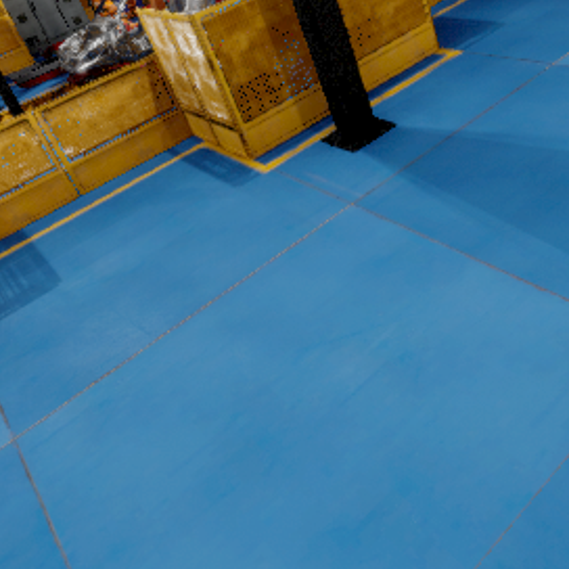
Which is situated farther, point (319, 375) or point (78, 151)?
point (78, 151)

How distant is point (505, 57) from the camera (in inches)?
384

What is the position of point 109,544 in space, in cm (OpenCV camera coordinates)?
(-116, 176, 561)

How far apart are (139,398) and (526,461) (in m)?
3.57

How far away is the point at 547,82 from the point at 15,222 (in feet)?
26.2

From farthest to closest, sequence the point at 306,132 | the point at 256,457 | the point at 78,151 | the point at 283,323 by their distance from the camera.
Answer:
the point at 78,151 → the point at 306,132 → the point at 283,323 → the point at 256,457

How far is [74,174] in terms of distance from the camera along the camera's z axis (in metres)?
10.8

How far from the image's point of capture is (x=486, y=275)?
243 inches

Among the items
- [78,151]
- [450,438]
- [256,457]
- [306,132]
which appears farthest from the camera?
[78,151]

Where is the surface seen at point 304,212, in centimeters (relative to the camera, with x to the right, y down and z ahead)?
(28, -92, 823)

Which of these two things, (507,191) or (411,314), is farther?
(507,191)

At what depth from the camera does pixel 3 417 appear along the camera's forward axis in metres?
7.29

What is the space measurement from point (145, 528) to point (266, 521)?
0.96 meters

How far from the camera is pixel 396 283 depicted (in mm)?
6573

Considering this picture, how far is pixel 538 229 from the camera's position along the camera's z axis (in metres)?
6.37

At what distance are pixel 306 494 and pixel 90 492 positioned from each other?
186 centimetres

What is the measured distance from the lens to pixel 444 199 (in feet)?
24.1

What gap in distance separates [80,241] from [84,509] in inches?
179

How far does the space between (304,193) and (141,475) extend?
12.8ft

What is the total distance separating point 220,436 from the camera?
5976 mm

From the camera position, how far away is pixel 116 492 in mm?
5972

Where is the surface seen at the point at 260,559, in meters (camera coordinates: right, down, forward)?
(-0.09, 1.73, 4.99)

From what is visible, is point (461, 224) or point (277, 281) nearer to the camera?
point (461, 224)
